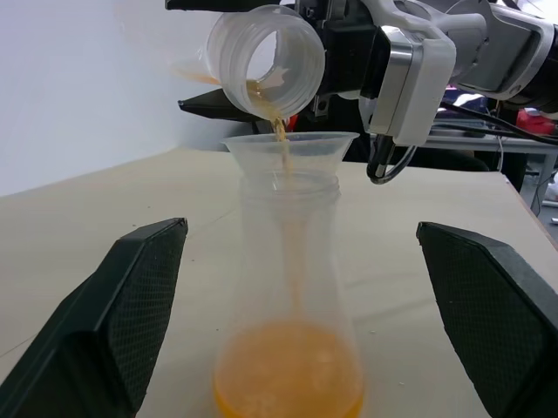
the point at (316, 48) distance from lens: 15.6cm
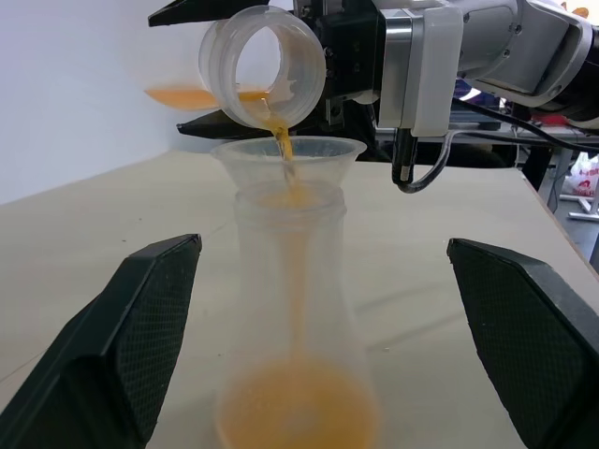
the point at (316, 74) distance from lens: 16.5cm
